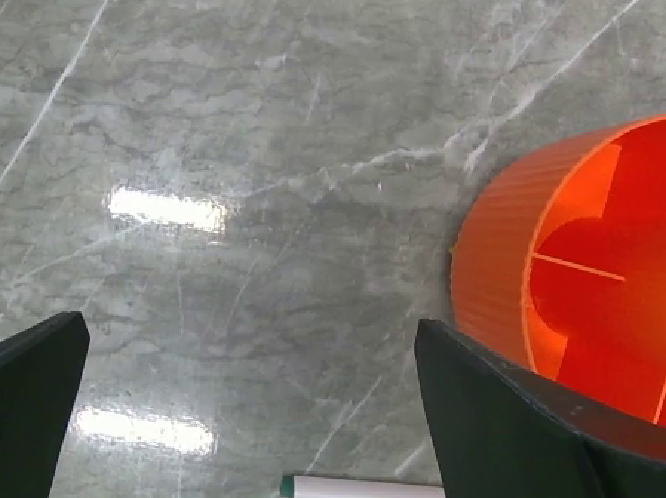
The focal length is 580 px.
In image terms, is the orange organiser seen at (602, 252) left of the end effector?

no

